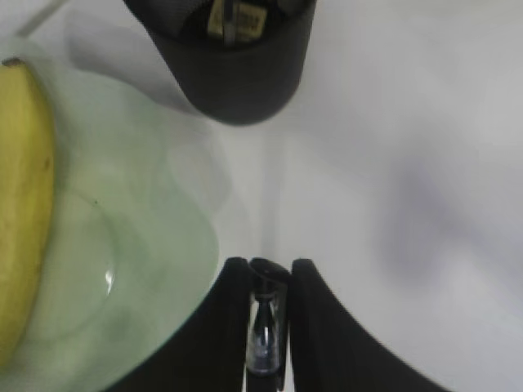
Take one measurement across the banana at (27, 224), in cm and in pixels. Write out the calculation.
Actual span ≈ 14.0 cm
Edge pixels: (27, 66), (27, 324)
Span in the image = 324 - 66 = 258 px
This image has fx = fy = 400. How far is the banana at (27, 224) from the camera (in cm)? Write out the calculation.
Depth = focal length × actual span / span in the image = 400 × 14.0 / 258 = 21.7 cm
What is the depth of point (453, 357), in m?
0.23
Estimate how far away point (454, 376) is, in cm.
23.0
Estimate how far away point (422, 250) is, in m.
0.24
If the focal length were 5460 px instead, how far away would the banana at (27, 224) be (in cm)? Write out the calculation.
Depth = focal length × actual span / span in the image = 5460 × 14.0 / 258 = 296.3 cm
